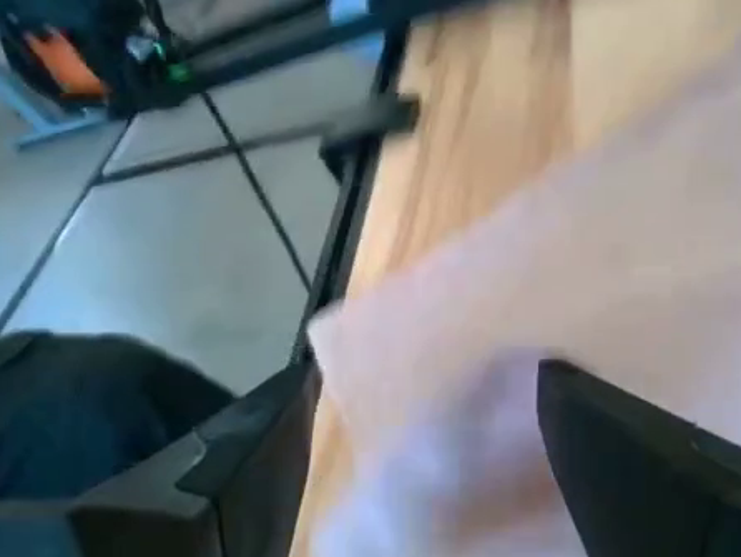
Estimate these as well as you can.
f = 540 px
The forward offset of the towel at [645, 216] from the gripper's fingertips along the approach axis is 9.2 cm.
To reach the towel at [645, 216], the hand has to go right.
